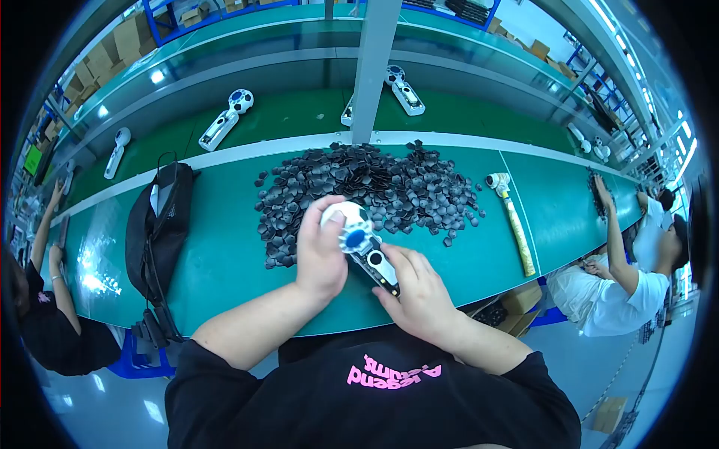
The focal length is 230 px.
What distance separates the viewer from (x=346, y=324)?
0.328 meters

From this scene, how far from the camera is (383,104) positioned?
533mm

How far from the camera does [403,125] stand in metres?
0.534

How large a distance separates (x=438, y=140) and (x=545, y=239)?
14.95 inches

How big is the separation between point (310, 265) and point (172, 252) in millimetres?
302

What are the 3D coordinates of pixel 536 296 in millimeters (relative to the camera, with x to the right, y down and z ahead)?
(965, 353, 915)

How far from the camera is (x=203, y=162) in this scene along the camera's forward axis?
400 mm

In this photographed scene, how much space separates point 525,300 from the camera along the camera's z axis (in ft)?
3.005

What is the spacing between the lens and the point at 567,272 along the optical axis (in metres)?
0.751

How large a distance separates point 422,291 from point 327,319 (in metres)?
0.152

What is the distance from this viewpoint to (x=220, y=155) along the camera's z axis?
16.37 inches

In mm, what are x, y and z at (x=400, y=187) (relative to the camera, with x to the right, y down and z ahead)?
(83, -82, 426)

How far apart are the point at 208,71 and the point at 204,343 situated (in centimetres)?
106.5

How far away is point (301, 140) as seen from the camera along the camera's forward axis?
447mm

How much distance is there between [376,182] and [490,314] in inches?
43.20

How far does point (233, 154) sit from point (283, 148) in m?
0.113

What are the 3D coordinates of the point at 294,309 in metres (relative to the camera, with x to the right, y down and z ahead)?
(-0.077, 0.097, 0.263)

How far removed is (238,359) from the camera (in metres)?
0.244
